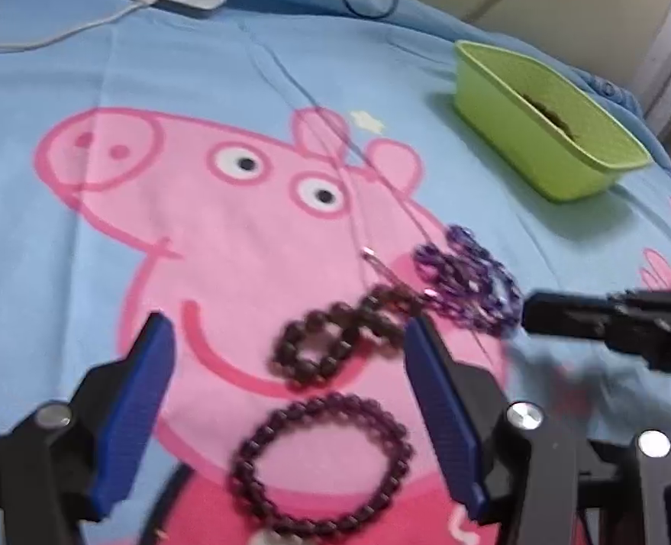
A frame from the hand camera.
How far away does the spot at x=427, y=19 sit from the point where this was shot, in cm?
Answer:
About 43.3 centimeters
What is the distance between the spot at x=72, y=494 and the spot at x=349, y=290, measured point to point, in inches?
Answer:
About 6.1 inches
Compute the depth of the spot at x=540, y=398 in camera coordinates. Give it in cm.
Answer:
About 20.5 centimeters
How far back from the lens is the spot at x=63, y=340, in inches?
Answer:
About 5.6 inches
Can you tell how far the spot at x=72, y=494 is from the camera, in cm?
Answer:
About 6.1 centimeters
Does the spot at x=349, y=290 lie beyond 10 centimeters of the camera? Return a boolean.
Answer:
True
